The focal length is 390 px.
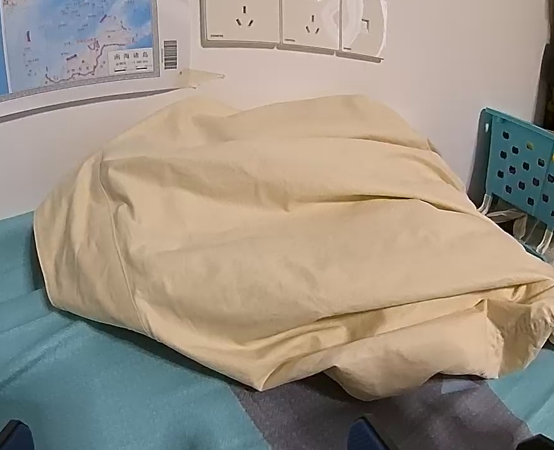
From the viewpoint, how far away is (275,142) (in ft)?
0.975

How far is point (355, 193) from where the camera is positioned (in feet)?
0.907

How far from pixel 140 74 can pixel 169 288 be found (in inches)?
8.29

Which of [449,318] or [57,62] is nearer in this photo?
[449,318]

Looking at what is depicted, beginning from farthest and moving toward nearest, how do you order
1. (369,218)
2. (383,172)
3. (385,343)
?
1. (383,172)
2. (369,218)
3. (385,343)

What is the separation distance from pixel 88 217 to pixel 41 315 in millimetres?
83

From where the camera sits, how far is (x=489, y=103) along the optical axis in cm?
64.9

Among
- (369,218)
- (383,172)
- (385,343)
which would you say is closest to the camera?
(385,343)

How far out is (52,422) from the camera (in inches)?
6.46

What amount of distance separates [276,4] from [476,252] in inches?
11.69

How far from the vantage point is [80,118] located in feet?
0.973

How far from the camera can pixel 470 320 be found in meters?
0.226

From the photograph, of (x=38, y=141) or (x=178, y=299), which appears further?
(x=38, y=141)

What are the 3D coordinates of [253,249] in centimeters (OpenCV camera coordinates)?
(-1.4, 1.4, 22.5)

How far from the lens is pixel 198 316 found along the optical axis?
0.208m

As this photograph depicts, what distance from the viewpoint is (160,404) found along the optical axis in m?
0.190

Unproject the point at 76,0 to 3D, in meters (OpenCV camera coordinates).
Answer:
(-0.149, -0.199, 0.254)

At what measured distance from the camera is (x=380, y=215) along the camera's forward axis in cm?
26.3

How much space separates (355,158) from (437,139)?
35.6cm

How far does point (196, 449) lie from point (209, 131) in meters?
0.249

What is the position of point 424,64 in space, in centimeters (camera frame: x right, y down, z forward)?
(22.5, -24.3, 51.1)

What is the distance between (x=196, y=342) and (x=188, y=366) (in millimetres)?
24

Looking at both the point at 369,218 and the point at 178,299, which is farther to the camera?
the point at 369,218
